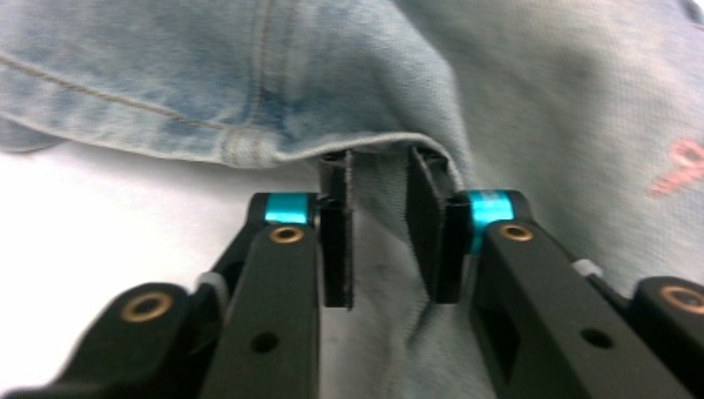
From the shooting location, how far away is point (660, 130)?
0.098 meters

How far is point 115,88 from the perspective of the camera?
0.112 m

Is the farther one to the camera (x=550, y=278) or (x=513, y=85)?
(x=513, y=85)

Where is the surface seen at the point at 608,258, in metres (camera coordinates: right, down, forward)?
(0.072, 0.017, 0.100)

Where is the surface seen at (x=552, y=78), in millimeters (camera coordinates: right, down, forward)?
(57, -34, 103)

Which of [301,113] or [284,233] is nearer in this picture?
[284,233]

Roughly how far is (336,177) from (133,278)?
0.084 metres

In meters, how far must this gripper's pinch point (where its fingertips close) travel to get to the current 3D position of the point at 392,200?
0.011

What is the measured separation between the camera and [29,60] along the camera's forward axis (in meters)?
0.110

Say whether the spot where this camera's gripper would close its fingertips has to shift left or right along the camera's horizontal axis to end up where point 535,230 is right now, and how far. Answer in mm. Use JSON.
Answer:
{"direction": "right", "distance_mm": 30}

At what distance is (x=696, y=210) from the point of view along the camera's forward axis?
0.315 feet

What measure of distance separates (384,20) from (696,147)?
9.3 centimetres

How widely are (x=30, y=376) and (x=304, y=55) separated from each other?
13.1cm

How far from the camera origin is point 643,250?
96 mm

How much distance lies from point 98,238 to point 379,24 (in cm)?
11.9

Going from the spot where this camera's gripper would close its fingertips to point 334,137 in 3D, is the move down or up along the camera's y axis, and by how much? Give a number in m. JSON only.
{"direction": "up", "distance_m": 0.025}

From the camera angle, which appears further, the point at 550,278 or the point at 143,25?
the point at 143,25

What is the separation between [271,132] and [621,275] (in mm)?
109

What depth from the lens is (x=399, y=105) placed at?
0.337ft

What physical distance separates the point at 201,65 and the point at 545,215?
11.5 centimetres

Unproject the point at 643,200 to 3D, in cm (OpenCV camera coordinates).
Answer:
(7.9, 0.0, 9.7)

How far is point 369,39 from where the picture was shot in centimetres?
10.9

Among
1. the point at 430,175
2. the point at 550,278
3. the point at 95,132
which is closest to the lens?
the point at 550,278

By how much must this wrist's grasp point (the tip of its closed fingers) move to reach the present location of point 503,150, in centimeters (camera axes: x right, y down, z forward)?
(3.9, -2.2, 0.2)

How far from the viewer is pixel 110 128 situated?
0.370 ft

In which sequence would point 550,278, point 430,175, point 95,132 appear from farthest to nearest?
point 95,132, point 430,175, point 550,278

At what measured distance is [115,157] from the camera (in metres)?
0.122
